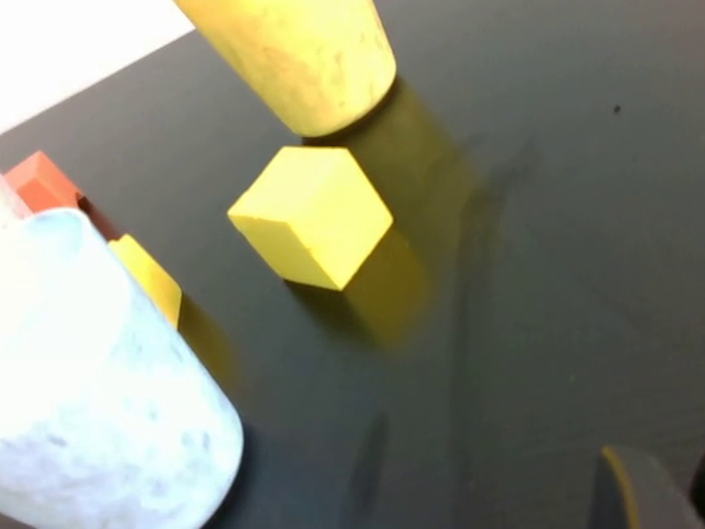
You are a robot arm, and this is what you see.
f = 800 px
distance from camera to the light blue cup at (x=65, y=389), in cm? 18.0 cm from the camera.
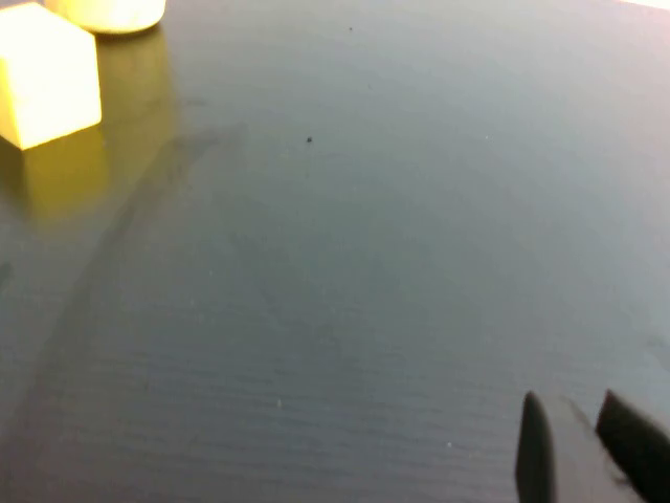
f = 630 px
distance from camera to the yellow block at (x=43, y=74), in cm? 19.0 cm from the camera.
